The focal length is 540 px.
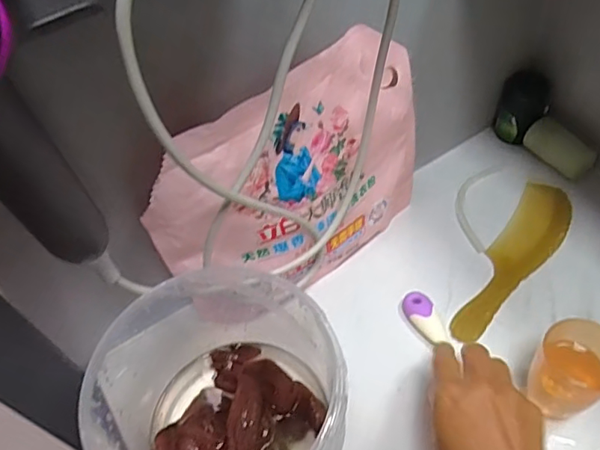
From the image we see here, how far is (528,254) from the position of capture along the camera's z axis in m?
0.52

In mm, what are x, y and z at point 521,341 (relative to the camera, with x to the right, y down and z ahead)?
(193, 102, 472)

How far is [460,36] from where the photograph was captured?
51.2cm

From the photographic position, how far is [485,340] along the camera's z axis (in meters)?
0.47

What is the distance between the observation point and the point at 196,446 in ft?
1.32

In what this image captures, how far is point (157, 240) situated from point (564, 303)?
0.36 meters

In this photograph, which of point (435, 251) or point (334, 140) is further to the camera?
point (435, 251)

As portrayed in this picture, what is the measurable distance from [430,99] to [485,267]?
0.573 ft

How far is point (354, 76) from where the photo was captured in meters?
0.41

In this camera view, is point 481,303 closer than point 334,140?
No

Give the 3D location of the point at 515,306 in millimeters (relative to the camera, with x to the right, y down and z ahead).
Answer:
(196, 74, 493)

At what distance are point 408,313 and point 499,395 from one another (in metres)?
0.15

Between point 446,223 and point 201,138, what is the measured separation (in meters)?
0.30

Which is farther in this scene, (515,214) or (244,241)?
(515,214)

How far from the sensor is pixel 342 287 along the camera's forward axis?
1.711 feet

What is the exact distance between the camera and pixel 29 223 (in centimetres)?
27.7

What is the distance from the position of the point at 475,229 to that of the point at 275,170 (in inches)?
9.95

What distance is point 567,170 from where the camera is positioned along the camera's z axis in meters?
0.57

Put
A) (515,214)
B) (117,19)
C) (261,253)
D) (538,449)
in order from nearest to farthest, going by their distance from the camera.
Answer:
(117,19), (538,449), (261,253), (515,214)

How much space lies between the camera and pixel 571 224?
54.0cm

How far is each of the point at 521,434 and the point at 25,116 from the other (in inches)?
12.63

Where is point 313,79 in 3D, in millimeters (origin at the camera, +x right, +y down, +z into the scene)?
(10, -104, 385)

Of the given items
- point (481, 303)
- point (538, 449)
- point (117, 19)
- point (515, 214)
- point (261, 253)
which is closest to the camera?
point (117, 19)
